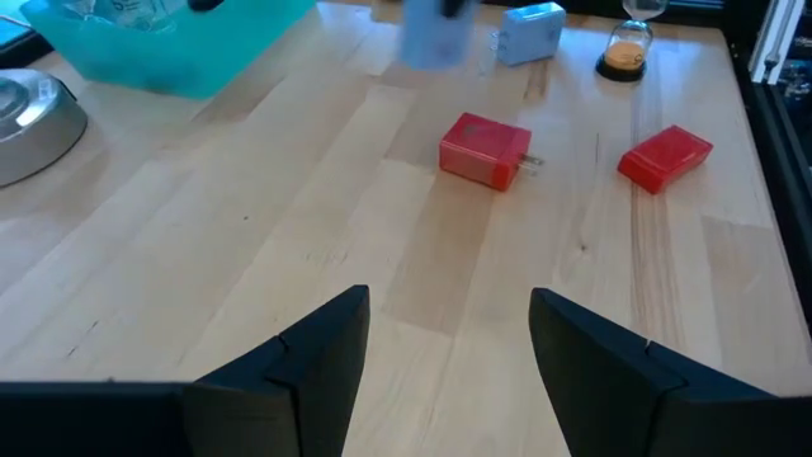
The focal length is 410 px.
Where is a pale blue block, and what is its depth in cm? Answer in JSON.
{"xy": [530, 31], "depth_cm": 39.0}
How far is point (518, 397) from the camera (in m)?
0.211
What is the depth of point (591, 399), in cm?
7.5
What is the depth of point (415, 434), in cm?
20.2
